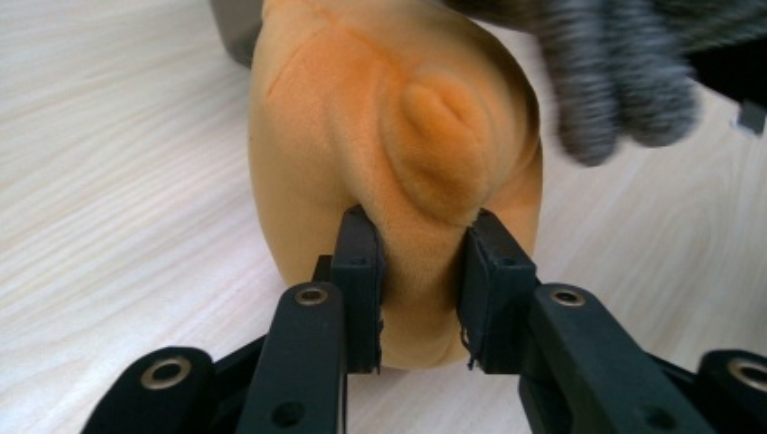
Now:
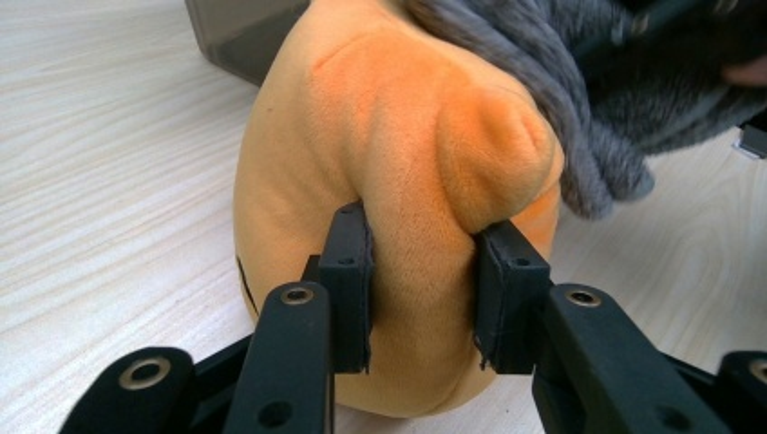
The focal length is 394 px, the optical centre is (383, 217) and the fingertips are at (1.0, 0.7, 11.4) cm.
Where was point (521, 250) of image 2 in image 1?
[523, 263]
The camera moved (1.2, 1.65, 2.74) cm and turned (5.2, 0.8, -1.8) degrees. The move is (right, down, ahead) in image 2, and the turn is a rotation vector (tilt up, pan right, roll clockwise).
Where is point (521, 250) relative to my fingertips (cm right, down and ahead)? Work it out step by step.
Match in image 1: (523, 263)
Lens distortion: small
Corrected for the turn = (523, 263) rotated by (-5.2, -0.8, 1.8) degrees = (517, 304)
Parallax in y = 304 - 250 = 54 px
Pixels from centre = 304 - 217 = 87 px
Depth = (focal length * move down - pixels from centre * move ahead) / parallax = (394 * 1.65 - 87 * 2.74) / 54 = (650.1 - 238.38) / 54 = 411.72 / 54 = 7.6 cm
Right of the camera = (x - centre x) * depth / focal length = (521 - 383) * 7.6 / 394 = 2.7 cm
Down from the camera = (y - centre y) * depth / focal length = (250 - 217) * 7.6 / 394 = 0.6 cm
Offset = (right, down, depth) - fingertips = (2.7, 0.6, 7.6) - (1.0, 0.7, 11.4) = (1.7, -0.1, -3.8) cm
Between the fingers? maybe
